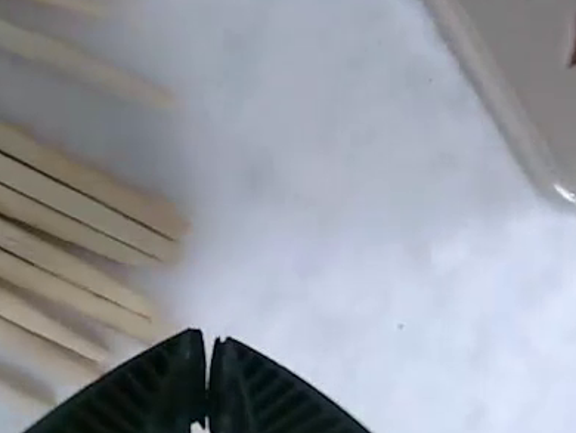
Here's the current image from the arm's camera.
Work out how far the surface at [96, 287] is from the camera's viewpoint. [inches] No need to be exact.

Approx. 6 inches

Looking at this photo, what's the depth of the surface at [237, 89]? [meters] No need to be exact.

Approx. 0.15 meters

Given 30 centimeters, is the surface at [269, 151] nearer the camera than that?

Yes

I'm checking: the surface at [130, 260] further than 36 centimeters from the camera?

No

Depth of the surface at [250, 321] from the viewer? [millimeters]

Approx. 155 millimeters

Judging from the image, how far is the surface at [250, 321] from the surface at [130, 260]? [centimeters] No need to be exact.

Approx. 3 centimeters

